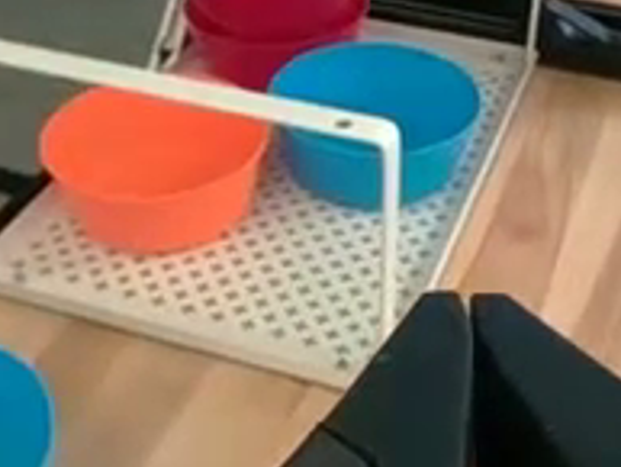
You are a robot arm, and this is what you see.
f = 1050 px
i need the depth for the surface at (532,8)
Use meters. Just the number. 0.671
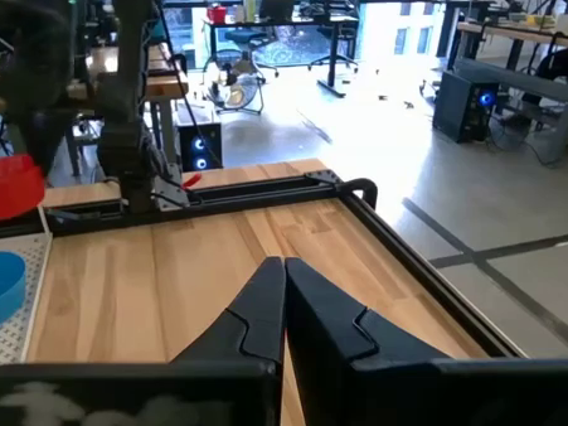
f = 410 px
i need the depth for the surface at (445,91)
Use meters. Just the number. 3.649
